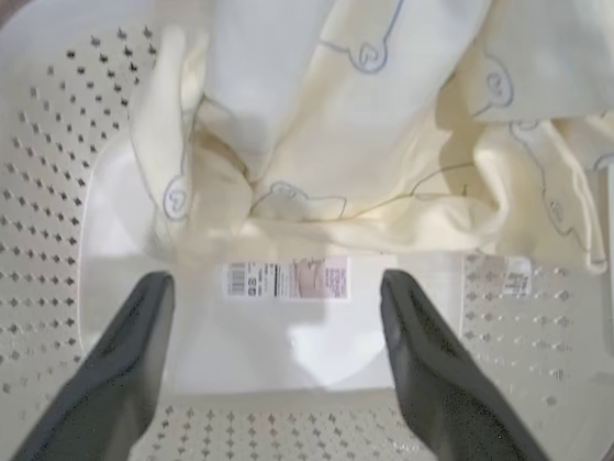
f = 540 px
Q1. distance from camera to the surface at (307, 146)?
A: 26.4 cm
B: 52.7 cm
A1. A

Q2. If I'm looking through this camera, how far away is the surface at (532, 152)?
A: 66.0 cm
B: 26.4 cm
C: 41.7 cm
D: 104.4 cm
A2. B

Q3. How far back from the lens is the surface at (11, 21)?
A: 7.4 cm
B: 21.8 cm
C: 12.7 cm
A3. B

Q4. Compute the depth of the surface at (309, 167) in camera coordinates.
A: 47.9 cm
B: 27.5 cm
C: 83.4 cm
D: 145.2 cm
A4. B

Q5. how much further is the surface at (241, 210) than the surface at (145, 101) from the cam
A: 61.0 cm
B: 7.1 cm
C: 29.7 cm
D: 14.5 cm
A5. B

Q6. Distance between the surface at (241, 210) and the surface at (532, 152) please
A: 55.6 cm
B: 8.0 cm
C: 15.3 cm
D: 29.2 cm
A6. C

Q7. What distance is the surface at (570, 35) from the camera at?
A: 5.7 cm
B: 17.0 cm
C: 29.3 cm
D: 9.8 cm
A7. B

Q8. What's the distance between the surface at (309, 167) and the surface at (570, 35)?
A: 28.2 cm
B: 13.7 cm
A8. B

